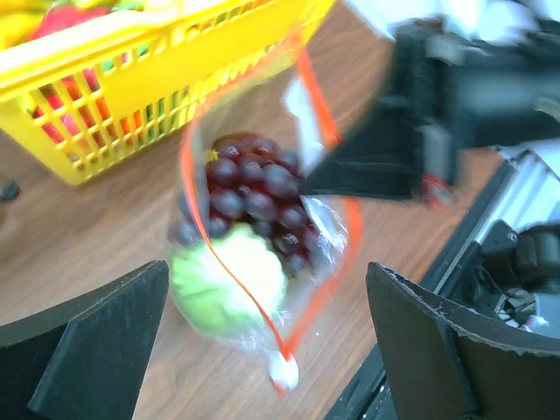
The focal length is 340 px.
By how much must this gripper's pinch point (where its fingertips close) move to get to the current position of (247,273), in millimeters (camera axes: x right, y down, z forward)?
(-19, 19, 97)

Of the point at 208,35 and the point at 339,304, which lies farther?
the point at 339,304

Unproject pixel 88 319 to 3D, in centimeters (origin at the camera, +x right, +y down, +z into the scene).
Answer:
(-5.0, 2.7, 8.5)

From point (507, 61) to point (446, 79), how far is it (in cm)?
3.3

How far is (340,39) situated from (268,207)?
503 millimetres

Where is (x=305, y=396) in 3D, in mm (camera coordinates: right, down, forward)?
(24, 222, 409)

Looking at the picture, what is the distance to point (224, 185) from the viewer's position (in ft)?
0.779

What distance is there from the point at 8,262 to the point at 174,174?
202mm

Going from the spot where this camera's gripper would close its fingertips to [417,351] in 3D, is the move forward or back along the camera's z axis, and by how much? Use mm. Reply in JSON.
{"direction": "back", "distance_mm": 57}

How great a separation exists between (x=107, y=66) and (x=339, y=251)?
0.743 feet

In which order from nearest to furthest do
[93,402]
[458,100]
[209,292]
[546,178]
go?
[93,402] < [458,100] < [209,292] < [546,178]

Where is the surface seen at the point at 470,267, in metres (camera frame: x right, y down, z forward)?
(0.293, 0.086, 0.537)

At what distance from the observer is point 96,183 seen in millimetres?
413

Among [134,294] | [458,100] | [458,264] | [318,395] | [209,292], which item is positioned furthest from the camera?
[458,264]

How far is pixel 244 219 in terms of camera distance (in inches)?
10.21

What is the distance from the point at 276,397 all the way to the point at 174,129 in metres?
0.357

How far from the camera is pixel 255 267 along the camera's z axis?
250 millimetres

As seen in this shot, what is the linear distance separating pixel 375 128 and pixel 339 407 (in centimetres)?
36.0

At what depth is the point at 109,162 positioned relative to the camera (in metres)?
0.404

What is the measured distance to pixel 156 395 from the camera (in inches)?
14.30

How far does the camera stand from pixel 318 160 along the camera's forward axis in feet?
0.774

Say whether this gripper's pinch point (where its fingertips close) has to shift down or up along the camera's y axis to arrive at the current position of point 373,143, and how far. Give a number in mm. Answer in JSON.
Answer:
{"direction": "up", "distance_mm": 68}

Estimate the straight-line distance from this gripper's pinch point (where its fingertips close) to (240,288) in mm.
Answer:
98

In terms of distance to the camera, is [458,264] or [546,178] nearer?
[458,264]

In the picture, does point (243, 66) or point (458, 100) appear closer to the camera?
point (458, 100)

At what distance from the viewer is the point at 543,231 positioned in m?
0.436

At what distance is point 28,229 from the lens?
376 millimetres
